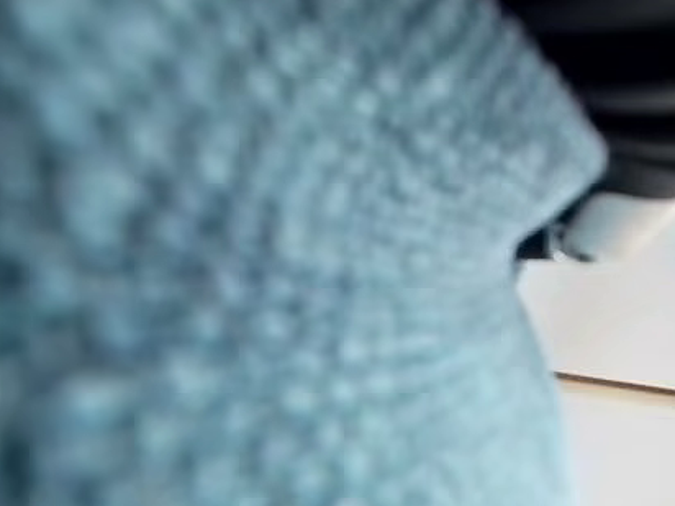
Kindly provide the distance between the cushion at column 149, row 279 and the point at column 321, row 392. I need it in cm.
2 cm

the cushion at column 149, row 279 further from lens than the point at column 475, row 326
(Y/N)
N

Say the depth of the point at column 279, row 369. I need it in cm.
5 cm

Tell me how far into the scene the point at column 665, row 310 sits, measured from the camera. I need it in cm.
85 cm

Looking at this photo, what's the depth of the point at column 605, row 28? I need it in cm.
6 cm

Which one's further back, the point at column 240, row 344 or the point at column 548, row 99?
the point at column 548, row 99

